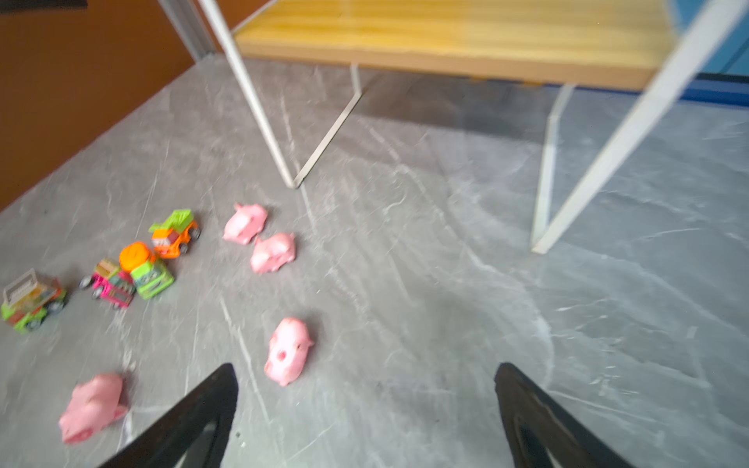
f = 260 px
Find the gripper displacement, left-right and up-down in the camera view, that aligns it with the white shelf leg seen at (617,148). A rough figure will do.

147 millimetres right and 56 millimetres up, then it's aligned.

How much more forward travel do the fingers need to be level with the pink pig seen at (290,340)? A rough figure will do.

Close to 89 millimetres.

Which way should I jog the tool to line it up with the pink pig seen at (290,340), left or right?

From what I can see, left.

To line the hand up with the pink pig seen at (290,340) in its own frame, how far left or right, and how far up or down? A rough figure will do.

The alignment correction needed for the pink pig seen at (290,340) in the gripper's frame is 58 millimetres left and 84 millimetres down.

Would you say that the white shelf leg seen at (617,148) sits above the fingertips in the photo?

Yes.

